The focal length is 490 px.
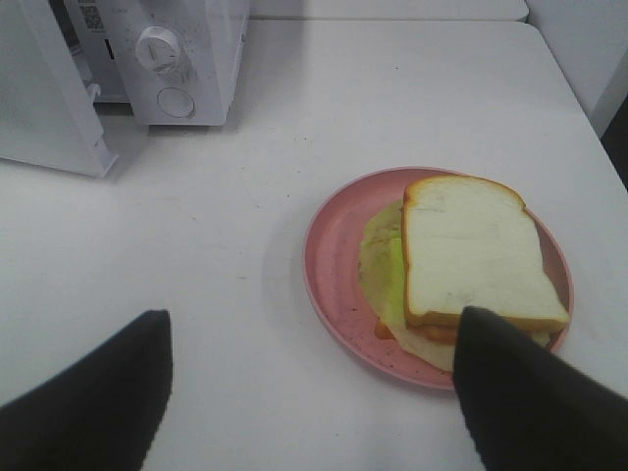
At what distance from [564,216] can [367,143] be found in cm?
20.5

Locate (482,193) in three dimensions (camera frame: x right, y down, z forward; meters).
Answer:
(0.140, -0.019, 0.410)

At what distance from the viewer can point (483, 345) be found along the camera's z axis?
0.10 m

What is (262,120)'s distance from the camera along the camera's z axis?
55.1 centimetres

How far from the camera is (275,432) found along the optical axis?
1.103 feet

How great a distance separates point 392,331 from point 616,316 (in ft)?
0.62

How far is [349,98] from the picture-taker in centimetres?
57.8

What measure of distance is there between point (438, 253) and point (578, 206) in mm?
197

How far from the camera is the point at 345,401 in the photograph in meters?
0.35

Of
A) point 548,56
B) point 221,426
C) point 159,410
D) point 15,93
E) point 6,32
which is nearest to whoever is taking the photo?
point 159,410

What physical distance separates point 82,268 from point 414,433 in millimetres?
297

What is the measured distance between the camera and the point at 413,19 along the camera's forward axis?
0.70 metres

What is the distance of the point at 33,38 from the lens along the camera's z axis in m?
0.37

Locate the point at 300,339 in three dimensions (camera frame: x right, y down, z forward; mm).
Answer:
(-10, 95, 380)

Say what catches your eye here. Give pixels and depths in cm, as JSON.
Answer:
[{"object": "sandwich", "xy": [471, 260], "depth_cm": 36.7}]

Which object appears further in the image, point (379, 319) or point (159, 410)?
point (379, 319)

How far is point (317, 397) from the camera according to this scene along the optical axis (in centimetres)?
35.2

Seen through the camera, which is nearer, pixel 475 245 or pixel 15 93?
pixel 475 245
